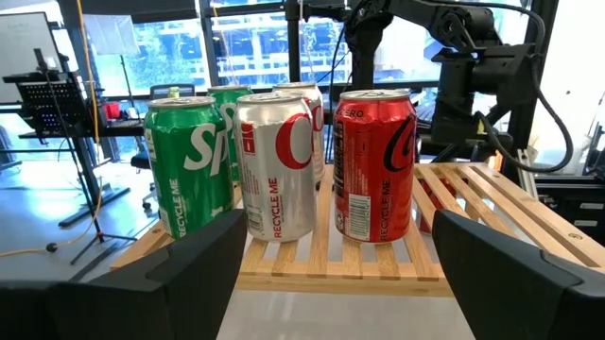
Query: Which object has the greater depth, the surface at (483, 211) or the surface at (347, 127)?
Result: The surface at (483, 211)
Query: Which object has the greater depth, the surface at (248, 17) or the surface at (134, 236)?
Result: The surface at (248, 17)
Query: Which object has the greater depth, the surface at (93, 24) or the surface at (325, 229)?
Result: The surface at (93, 24)
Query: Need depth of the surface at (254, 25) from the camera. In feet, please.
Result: 11 ft
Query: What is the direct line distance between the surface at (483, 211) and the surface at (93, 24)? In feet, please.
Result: 13 ft
